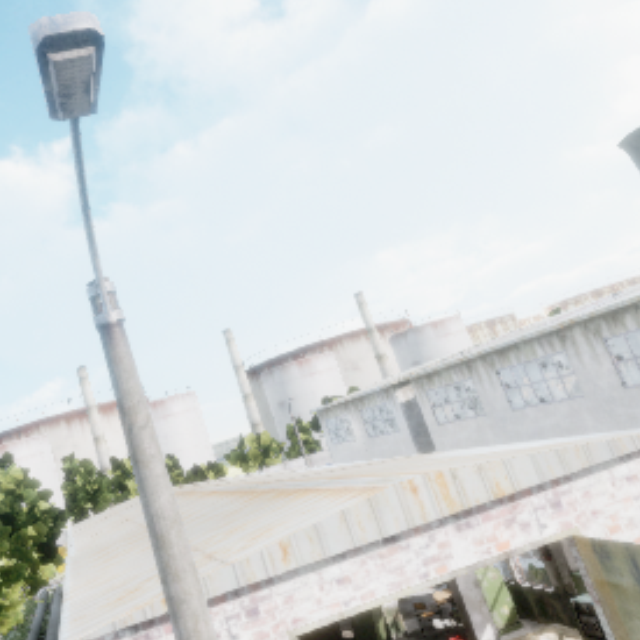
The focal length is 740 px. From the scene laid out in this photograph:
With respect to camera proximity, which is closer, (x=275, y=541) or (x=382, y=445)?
(x=275, y=541)

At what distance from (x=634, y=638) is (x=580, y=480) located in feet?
8.65

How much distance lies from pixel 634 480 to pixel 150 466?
11.9 m

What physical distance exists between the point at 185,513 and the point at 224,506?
12.6 ft

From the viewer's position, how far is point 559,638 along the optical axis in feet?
67.1

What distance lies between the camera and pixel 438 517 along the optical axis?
1417cm

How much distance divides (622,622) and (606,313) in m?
19.7

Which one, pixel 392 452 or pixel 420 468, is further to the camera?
pixel 392 452

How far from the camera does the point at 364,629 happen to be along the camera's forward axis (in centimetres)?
2507

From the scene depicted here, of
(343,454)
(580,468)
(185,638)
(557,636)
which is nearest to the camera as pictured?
(185,638)

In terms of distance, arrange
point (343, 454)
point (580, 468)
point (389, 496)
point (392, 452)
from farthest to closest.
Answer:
point (343, 454)
point (392, 452)
point (580, 468)
point (389, 496)

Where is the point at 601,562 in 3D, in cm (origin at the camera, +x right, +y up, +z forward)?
(457, -410, 1458)

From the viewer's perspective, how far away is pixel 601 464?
15728mm

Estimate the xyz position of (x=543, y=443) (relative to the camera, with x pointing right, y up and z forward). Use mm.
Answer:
(4940, -2819, 19437)

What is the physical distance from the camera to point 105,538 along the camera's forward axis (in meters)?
29.3

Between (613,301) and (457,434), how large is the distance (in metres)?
14.6

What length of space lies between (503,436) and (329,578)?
29469 millimetres

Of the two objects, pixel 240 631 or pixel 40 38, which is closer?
pixel 40 38

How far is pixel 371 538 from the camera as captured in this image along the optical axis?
13.7 meters

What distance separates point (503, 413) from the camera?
135ft

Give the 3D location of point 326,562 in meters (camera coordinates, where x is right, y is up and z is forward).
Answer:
(-0.08, -4.14, 13.60)

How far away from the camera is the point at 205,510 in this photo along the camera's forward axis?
23560mm

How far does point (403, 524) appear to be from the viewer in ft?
45.7
